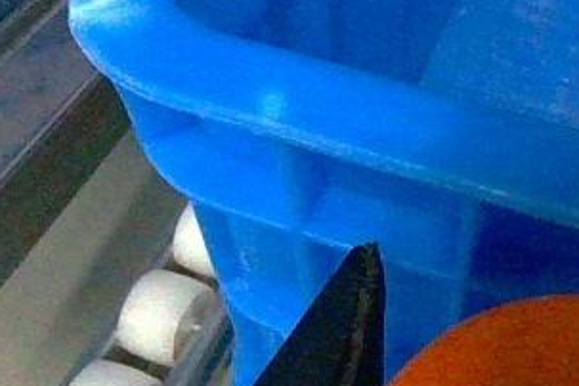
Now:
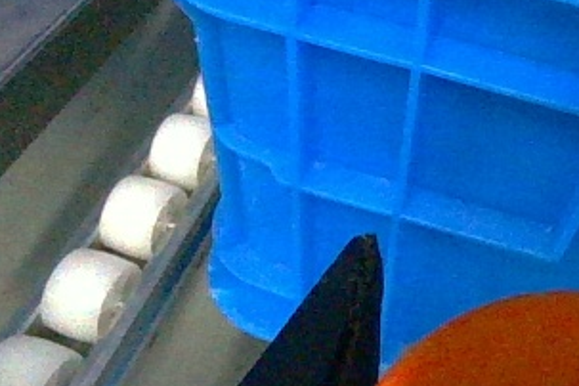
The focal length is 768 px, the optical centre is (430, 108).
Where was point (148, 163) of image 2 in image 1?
[171, 253]
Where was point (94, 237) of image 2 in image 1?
[111, 344]
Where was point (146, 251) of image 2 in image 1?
[167, 358]
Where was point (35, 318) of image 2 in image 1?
out of view
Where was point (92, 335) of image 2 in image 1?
out of view
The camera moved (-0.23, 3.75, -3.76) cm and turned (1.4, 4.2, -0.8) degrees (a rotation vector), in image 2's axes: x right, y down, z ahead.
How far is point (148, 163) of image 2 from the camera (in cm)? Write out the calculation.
Match in image 1: (171, 253)
Lens distortion: small
With the camera's turn undone = (171, 253) rotated by (-1.4, -4.2, 0.8) degrees = (103, 273)
Disparity in y = 273 - 163 = 110 px
Pixels from centre = 273 - 108 = 165 px
Depth = (focal length * move down - pixels from centre * move ahead) / disparity = (768 * 3.75 - 165 * (-3.76)) / 110 = (2880 - (-620.4)) / 110 = 3500.4 / 110 = 31.8 cm
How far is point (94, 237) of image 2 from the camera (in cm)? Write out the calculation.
Match in image 1: (111, 344)
Lens distortion: small
With the camera's turn undone = (111, 344) rotated by (-1.4, -4.2, 0.8) degrees = (36, 368)
Disparity in y = 368 - 237 = 131 px
Pixels from centre = 368 - 108 = 260 px
Depth = (focal length * move down - pixels from centre * move ahead) / disparity = (768 * 3.75 - 260 * (-3.76)) / 131 = (2880 - (-977.6)) / 131 = 3857.6 / 131 = 29.4 cm
